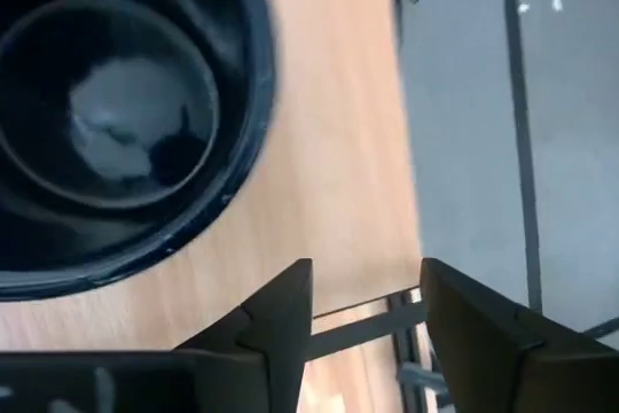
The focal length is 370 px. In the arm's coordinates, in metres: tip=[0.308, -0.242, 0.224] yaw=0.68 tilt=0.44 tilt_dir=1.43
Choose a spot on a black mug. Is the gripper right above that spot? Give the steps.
Black mug: pixel (100, 126)
Going straight down, the gripper lands at: (305, 235)
Offset right in the picture ≈ -0.088 m
Offset up in the picture ≈ 0.050 m
Picture right, in the arm's axes = (cos(yaw), sin(yaw)) = (cos(0.68), sin(0.68)) = (0.778, 0.629)
Picture up, in the arm's axes = (-sin(yaw), cos(yaw)) = (-0.629, 0.778)
Move = offset right × picture right + offset up × picture up = -0.088 × (0.778, 0.629) + 0.050 × (-0.629, 0.778) = (-0.100, -0.016) m
Target = tip + move = (0.308, -0.242) + (-0.100, -0.016) = (0.208, -0.258) m
Distance to move = √((-0.100)² + (-0.016)²) = 0.101 m
Lined up (within 0.02 m)? 0.101 ≥ 0.02, so no
